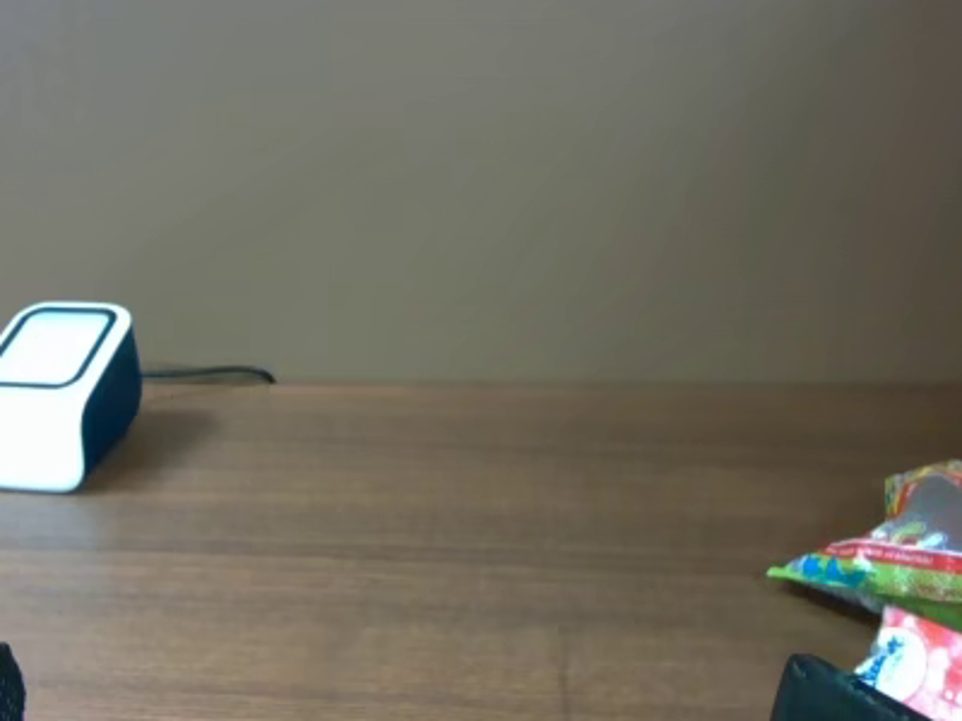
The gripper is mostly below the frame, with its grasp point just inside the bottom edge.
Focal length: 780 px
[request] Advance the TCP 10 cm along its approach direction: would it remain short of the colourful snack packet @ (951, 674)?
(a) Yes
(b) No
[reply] a
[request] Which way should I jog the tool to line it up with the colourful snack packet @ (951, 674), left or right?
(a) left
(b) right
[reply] b
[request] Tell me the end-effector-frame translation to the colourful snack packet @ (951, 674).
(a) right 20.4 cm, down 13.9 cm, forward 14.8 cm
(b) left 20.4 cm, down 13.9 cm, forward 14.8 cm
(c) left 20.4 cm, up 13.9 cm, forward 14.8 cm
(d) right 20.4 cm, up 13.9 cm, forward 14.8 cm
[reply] a
